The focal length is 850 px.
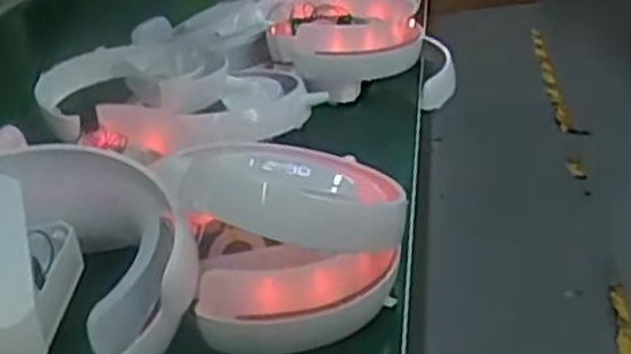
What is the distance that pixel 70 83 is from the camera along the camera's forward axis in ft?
2.616

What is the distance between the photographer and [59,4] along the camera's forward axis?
1.359 metres

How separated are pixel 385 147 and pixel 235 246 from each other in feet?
1.308

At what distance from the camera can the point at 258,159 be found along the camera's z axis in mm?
545

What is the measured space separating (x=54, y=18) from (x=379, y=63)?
760mm

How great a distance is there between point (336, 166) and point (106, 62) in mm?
328

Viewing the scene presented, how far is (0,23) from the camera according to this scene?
1.317m

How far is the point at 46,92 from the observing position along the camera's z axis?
2.383 feet

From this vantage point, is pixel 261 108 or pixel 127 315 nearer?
pixel 127 315

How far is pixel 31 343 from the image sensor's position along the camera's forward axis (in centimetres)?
41.1

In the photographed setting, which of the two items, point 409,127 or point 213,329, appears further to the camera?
point 409,127

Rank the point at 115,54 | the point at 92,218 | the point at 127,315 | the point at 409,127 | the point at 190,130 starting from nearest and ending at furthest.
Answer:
the point at 127,315
the point at 92,218
the point at 190,130
the point at 115,54
the point at 409,127

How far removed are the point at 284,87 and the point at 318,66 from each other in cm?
4.0

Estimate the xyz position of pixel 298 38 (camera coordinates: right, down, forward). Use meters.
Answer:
(-0.016, -0.134, 0.810)

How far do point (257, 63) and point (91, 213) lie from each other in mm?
360

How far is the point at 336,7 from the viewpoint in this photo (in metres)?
0.881

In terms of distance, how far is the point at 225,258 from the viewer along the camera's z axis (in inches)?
20.68

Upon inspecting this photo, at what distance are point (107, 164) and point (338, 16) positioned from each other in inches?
16.59

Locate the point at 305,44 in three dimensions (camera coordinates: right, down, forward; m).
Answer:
(-0.009, -0.127, 0.809)

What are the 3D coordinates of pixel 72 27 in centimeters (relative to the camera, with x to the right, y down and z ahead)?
(-39.8, -24.6, 139.5)

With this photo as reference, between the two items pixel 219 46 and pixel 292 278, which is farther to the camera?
pixel 219 46

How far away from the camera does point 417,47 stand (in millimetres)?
829

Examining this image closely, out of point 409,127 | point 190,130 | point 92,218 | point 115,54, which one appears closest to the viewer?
point 92,218
